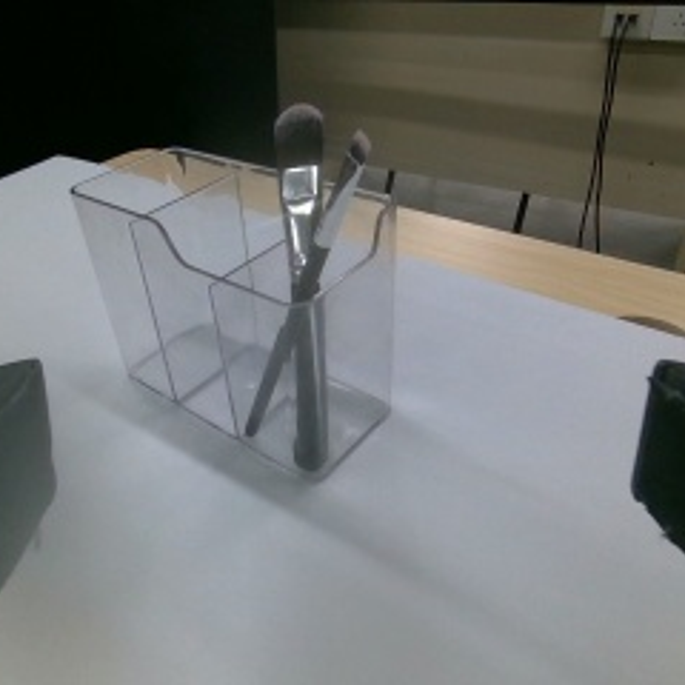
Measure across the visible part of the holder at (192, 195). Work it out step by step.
Physical size ≈ 13.2 cm
Opposite edges: (98, 278), (393, 347)
Size in the image = √((393 − 98)² + (347 − 278)²) = 303 px
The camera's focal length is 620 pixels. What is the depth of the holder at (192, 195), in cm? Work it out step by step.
Distance = focal length × physical size ÷ size in the image = 620 × 13.2 ÷ 303 = 27.0 cm
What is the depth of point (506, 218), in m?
1.83
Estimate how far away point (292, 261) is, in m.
0.24
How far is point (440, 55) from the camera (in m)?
1.37
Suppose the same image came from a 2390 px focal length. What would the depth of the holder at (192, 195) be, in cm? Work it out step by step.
Distance = focal length × physical size ÷ size in the image = 2390 × 13.2 ÷ 303 = 104.1 cm
